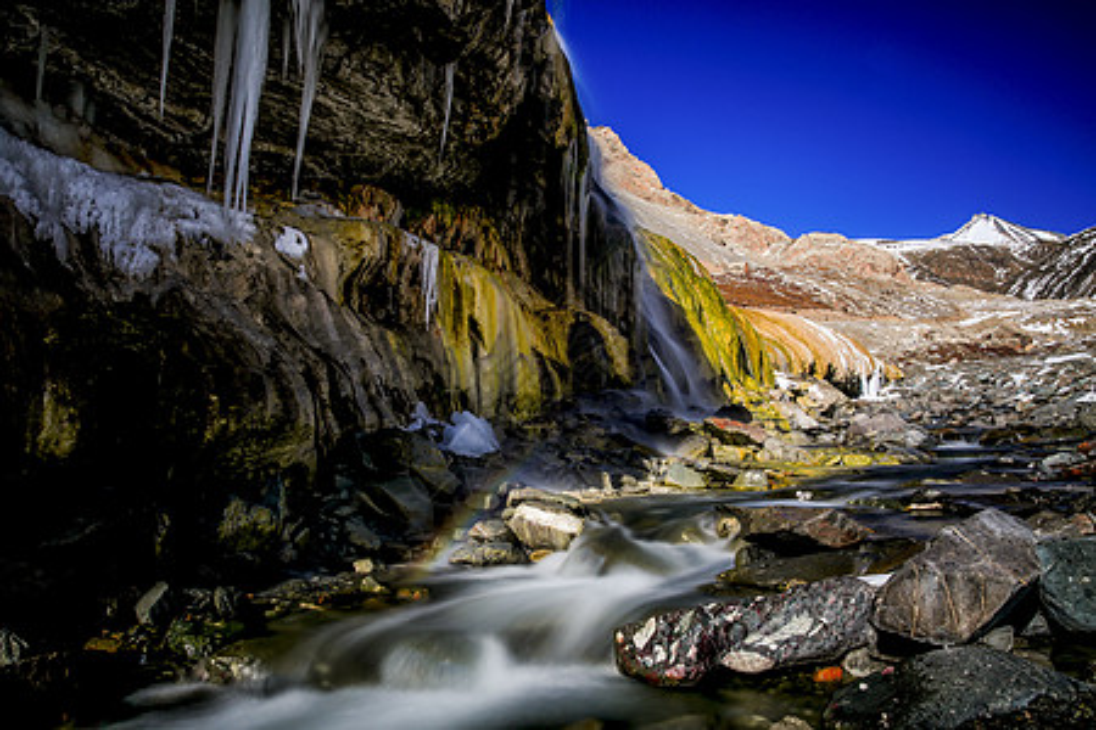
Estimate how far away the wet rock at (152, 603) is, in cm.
362.7
